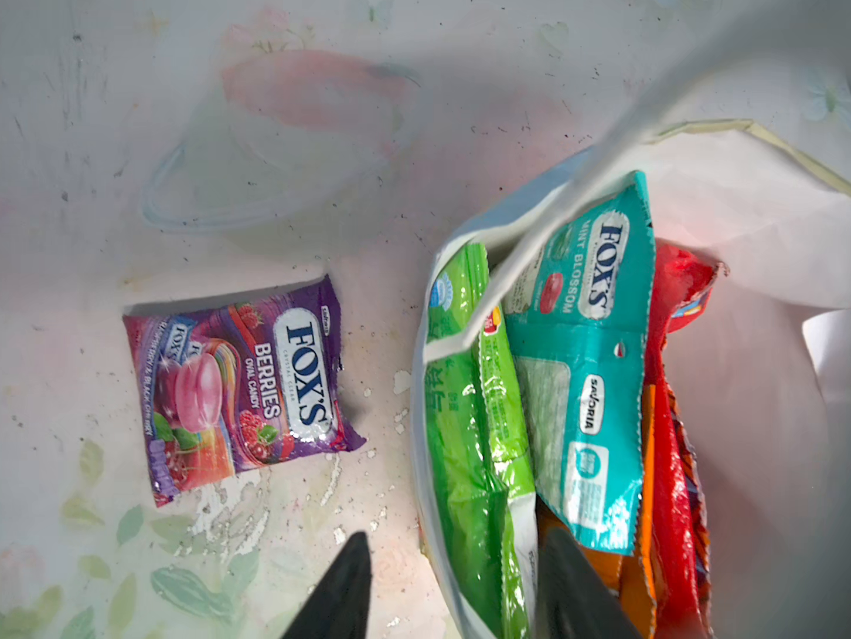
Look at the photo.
From the camera, which is not to the right of the other, the purple packet at pixel (x=238, y=368) or the teal packet at pixel (x=578, y=300)?
The purple packet
Moving straight from the camera at a steady speed, which of the purple packet at pixel (x=238, y=368) or the teal packet at pixel (x=578, y=300) would be reached sooner?
The teal packet
Measured horizontally, which side edge of the photo is a longer distance from the purple packet at pixel (x=238, y=368): right or left?
Right
If you kept only the pixel columns with index below width / 2, would the teal packet at pixel (x=578, y=300) still be visible?
No
